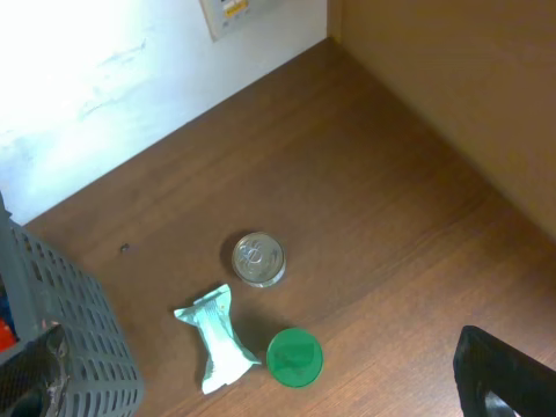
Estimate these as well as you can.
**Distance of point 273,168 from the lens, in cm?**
The camera is 62.7 cm from point 273,168.

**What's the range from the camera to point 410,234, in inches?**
22.2 in or so.

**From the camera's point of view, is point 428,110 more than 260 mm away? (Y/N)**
Y

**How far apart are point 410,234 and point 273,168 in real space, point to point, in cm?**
That's roughly 23.8 cm.

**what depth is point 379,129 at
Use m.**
I'd say 0.640 m.

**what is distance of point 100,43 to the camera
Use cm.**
Close to 46.8 cm.

